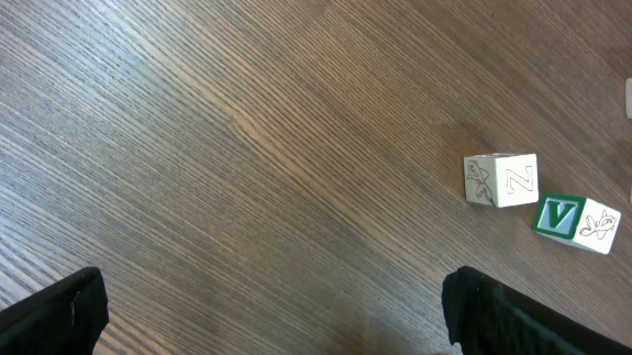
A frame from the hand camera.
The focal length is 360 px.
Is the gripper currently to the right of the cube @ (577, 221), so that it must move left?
no

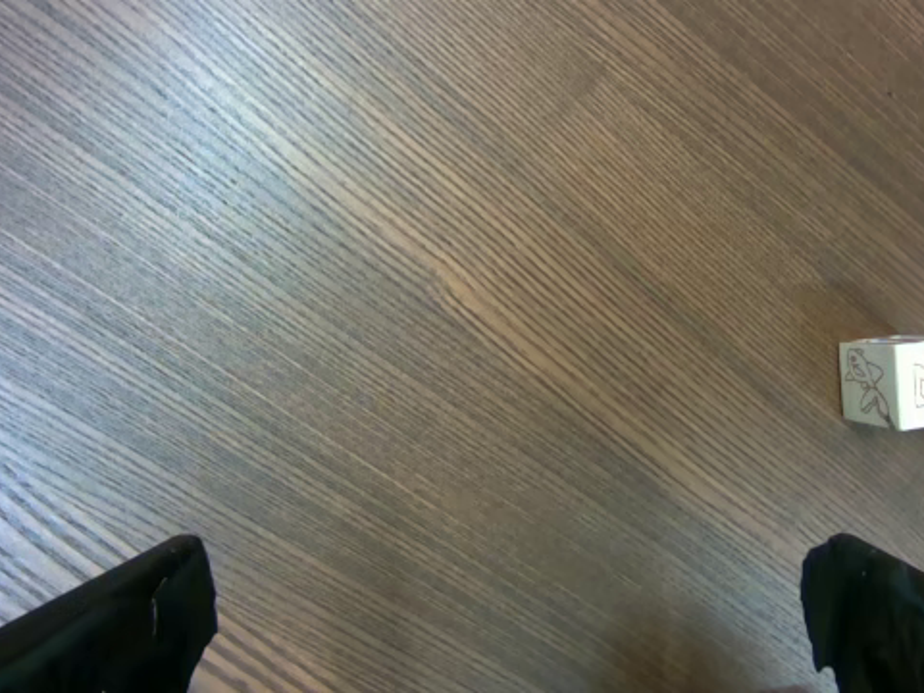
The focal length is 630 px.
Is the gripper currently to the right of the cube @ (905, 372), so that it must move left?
no

